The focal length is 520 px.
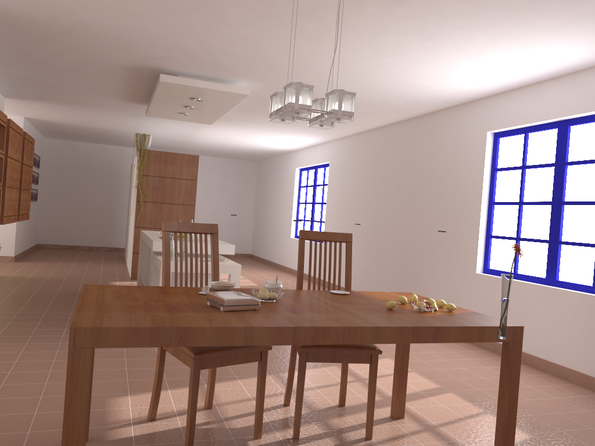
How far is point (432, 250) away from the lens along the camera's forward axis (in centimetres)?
594

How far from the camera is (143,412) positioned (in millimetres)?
2836

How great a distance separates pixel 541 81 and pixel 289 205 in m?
6.69

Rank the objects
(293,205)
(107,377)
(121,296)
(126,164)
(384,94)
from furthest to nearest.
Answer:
1. (126,164)
2. (293,205)
3. (384,94)
4. (107,377)
5. (121,296)

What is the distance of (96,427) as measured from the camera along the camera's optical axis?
260 cm

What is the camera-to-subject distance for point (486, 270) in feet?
17.0

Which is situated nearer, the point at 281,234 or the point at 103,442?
the point at 103,442

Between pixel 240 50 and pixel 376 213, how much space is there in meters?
3.58

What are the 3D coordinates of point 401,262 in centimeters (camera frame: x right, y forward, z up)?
(132, 654, -50)

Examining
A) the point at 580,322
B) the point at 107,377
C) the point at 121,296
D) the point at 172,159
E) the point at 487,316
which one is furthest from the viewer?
the point at 172,159

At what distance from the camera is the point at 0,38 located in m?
4.50

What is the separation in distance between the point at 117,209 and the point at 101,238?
75 centimetres

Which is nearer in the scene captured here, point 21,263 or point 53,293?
point 53,293

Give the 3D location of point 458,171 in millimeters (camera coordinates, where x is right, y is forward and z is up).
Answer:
(1748, 5585, 557)

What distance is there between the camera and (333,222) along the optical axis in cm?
860

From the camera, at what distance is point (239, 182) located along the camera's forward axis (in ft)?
43.3

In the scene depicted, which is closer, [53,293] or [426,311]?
[426,311]

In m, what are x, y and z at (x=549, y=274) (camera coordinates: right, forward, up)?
(2.18, 4.46, -0.45)

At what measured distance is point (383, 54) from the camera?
164 inches

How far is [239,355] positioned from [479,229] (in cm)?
349

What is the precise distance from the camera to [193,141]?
409 inches

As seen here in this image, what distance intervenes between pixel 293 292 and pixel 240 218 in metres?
10.7

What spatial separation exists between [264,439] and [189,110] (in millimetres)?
4662
